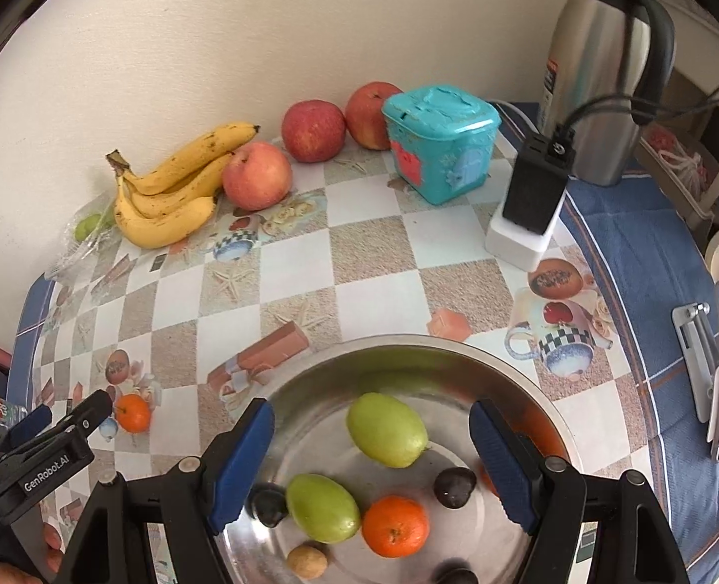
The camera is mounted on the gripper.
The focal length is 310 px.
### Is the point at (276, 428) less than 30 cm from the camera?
Yep

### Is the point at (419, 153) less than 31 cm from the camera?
Yep

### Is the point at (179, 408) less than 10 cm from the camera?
Nope

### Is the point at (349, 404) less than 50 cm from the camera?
Yep

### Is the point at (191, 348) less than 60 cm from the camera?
Yep

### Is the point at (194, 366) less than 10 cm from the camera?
Nope

